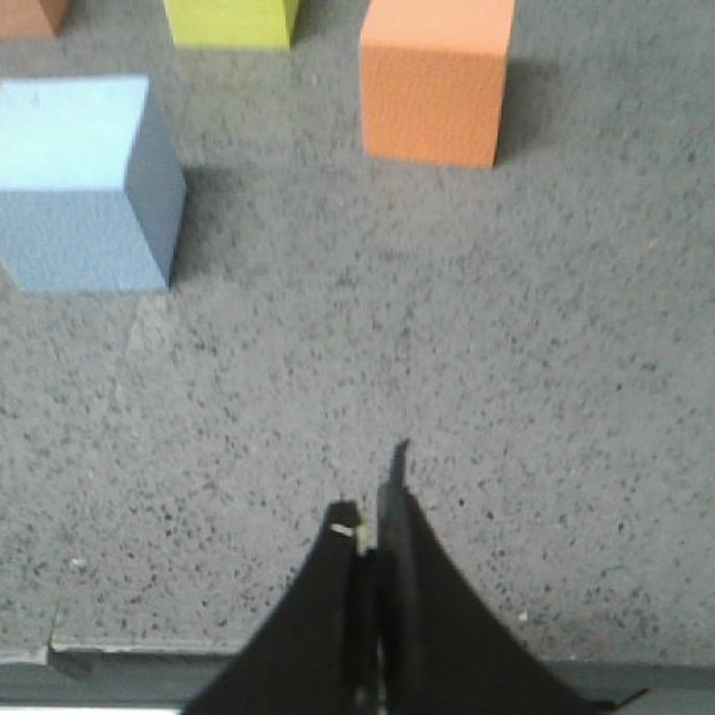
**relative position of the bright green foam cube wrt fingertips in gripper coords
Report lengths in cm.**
7.2 left / 9.0 up / 32.7 forward

